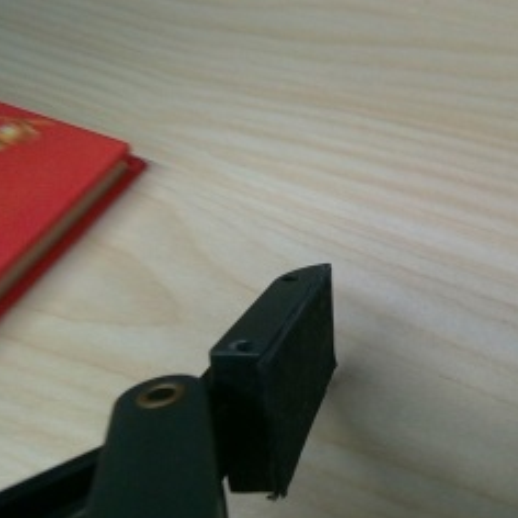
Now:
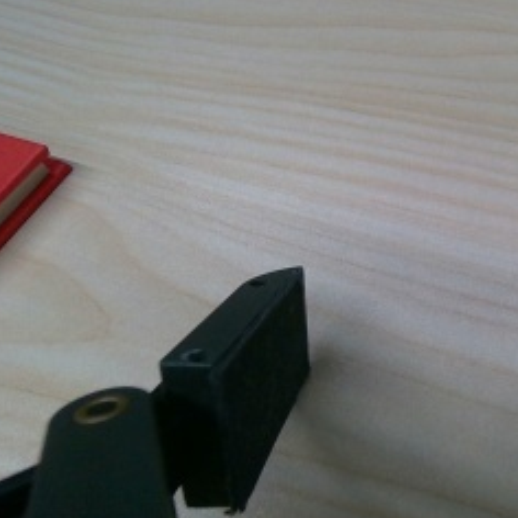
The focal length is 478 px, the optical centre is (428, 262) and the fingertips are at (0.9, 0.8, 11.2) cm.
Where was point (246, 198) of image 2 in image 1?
[305, 201]
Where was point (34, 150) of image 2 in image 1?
[115, 147]
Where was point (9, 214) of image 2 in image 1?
[92, 204]
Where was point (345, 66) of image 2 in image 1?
[402, 84]
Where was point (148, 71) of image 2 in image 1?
[220, 80]
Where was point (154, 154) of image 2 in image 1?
[223, 157]
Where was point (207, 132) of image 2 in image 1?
[272, 139]
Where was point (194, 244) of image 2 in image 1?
[255, 241]
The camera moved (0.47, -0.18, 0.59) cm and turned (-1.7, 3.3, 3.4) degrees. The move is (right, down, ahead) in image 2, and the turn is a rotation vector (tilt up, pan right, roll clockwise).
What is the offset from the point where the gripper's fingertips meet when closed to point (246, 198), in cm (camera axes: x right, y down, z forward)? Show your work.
Match in image 1: (305, 201)
Lens distortion: small
Corrected for the turn = (305, 201) rotated by (1.7, -3.3, -3.4) degrees = (271, 194)
Parallax in x = 271 - 246 = 25 px
Pixels from centre = 271 - 428 = -157 px
Depth = (focal length * move right - pixels from centre * move ahead) / parallax = (478 * 0.47 - (-157) * 0.59) / 25 = (224.66 - (-92.63)) / 25 = 317.29 / 25 = 12.7 cm
Right of the camera = (x - centre x) * depth / focal length = (246 - 428) * 12.7 / 478 = -4.8 cm
Down from the camera = (y - centre y) * depth / focal length = (198 - 262) * 12.7 / 478 = -1.7 cm
From the fingertips = (right, down, depth) - fingertips = (-4.8, -1.7, 12.7) - (0.9, 0.8, 11.2) = (-5.7, -2.5, 1.5) cm
Between the fingers? no
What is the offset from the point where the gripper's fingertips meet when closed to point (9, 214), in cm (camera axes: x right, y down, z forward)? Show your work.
Match in image 1: (92, 204)
Lens distortion: small
Corrected for the turn = (92, 204) rotated by (1.7, -3.3, -3.4) degrees = (44, 209)
Parallax in x = 44 - 9 = 35 px
Pixels from centre = 44 - 428 = -384 px
Depth = (focal length * move right - pixels from centre * move ahead) / parallax = (478 * 0.47 - (-384) * 0.59) / 35 = (224.66 - (-226.56)) / 35 = 451.22 / 35 = 12.9 cm
Right of the camera = (x - centre x) * depth / focal length = (9 - 428) * 12.9 / 478 = -11.3 cm
Down from the camera = (y - centre y) * depth / focal length = (214 - 262) * 12.9 / 478 = -1.3 cm
From the fingertips = (right, down, depth) - fingertips = (-11.3, -1.3, 12.9) - (0.9, 0.8, 11.2) = (-12.2, -2.1, 1.7) cm
Between the fingers? no
